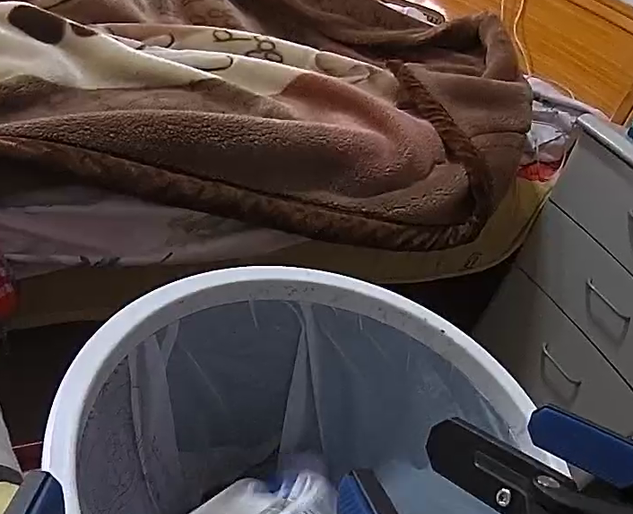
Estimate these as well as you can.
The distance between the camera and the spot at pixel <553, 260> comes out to 89.8 cm.
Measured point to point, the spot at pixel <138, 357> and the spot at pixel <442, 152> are 60.3 cm apart.
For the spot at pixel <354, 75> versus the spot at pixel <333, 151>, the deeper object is the spot at pixel <354, 75>.
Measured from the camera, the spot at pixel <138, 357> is 23.8 cm away.
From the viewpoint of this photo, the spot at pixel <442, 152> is 74.8 cm away.
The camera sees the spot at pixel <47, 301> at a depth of 48.6 cm.
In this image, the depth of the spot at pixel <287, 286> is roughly 29.2 cm.
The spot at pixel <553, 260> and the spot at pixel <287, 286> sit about 74.3 cm from each other.
